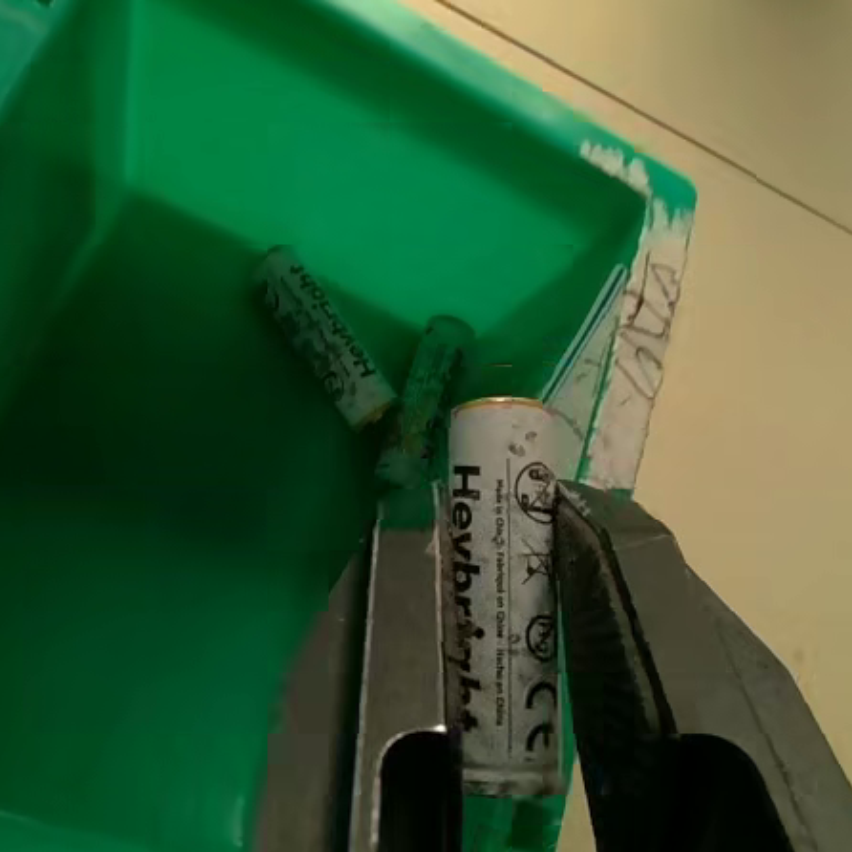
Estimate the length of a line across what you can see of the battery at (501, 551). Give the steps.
Real span ≈ 4.9 cm
Opposite edges: (498, 398), (507, 795)
Span in pixels = √((507 − 498)² + (795 − 398)²) = 397 px
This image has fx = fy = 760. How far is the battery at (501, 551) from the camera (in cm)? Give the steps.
Distance = focal length × real span ÷ span in pixels = 760 × 4.9 ÷ 397 = 9.4 cm
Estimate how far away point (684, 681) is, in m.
0.063
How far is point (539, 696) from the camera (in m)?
0.089
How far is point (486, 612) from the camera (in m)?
0.090
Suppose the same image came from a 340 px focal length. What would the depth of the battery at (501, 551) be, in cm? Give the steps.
Distance = focal length × real span ÷ span in pixels = 340 × 4.9 ÷ 397 = 4.2 cm
